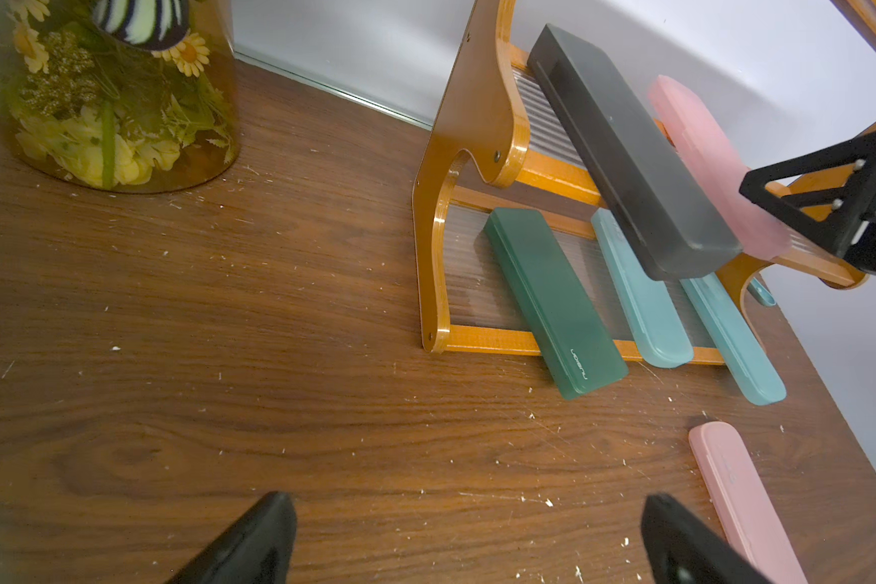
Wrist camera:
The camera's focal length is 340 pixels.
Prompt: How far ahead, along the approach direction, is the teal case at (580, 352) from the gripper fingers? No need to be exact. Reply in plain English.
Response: The axial distance from the jaws to the teal case at (580, 352) is 19 cm.

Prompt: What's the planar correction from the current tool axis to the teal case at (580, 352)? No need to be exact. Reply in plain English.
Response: To center the teal case at (580, 352) on the tool axis, the gripper moves 9 cm right and 8 cm down.

